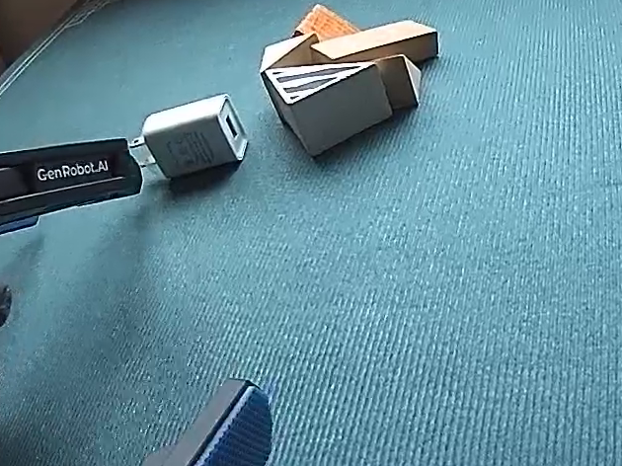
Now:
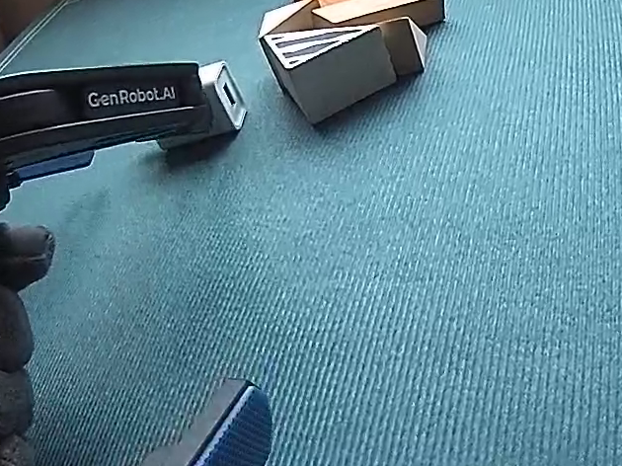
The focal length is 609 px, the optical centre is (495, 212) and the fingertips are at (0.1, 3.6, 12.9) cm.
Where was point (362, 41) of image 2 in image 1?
[360, 78]
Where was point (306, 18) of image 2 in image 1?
[305, 53]
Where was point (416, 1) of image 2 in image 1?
[410, 37]
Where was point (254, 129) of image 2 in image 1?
[255, 159]
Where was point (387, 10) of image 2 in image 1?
[383, 46]
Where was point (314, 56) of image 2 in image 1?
[313, 92]
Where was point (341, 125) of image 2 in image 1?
[339, 158]
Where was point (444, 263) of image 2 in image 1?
[437, 291]
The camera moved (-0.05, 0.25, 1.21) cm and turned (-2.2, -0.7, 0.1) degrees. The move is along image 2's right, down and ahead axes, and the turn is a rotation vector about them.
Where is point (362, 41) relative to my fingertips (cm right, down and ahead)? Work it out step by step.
Match in image 1: (360, 78)
Lens distortion: too large to triangulate
Depth by eye ≈ 23.4 cm
Right of the camera ≈ -5.3 cm
Down from the camera ≈ -6.9 cm
From the fingertips = (right, down, depth) - fingertips = (-5.3, -6.9, 23.4) - (0.1, 3.6, 12.9) = (-5.4, -10.5, 10.5) cm
Between the fingers? no
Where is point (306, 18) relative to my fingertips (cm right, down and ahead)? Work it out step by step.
Match in image 1: (305, 53)
Lens distortion: too large to triangulate
Depth by eye ≈ 26.5 cm
Right of the camera ≈ -8.8 cm
Down from the camera ≈ -9.1 cm
From the fingertips = (right, down, depth) - fingertips = (-8.8, -9.1, 26.5) - (0.1, 3.6, 12.9) = (-8.9, -12.7, 13.6) cm
Between the fingers? no
